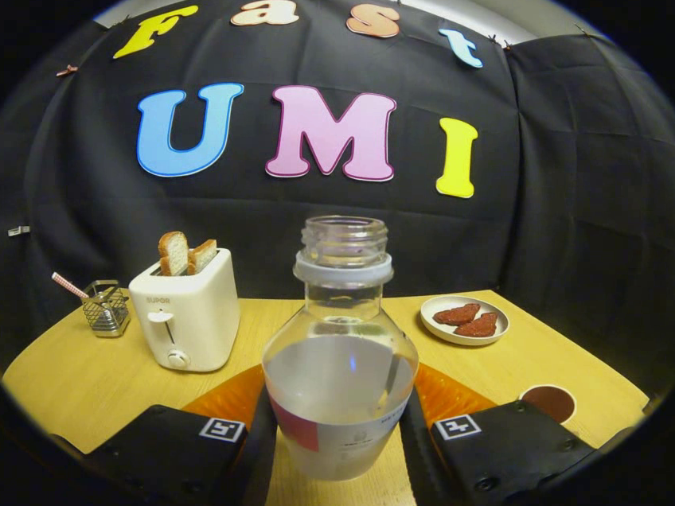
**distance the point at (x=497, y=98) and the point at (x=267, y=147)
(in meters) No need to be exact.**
roughly 0.90 meters

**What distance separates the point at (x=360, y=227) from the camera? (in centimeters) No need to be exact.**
roughly 8 centimeters

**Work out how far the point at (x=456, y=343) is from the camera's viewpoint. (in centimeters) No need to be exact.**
roughly 41 centimeters

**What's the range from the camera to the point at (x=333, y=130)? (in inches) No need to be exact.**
roughly 24 inches

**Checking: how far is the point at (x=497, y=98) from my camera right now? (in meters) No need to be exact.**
roughly 0.70 meters

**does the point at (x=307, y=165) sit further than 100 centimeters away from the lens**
no

